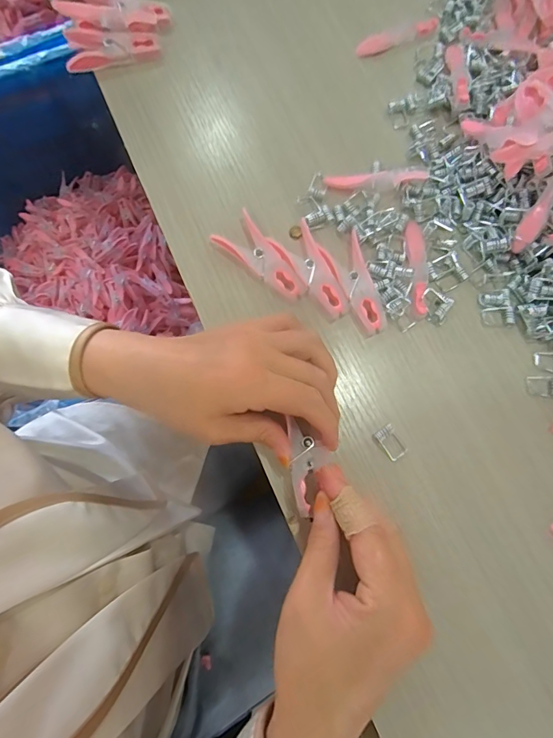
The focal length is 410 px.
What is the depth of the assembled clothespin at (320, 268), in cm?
30.3
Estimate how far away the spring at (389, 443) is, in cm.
28.5
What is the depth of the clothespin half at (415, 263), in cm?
30.8
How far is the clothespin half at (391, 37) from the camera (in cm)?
36.4
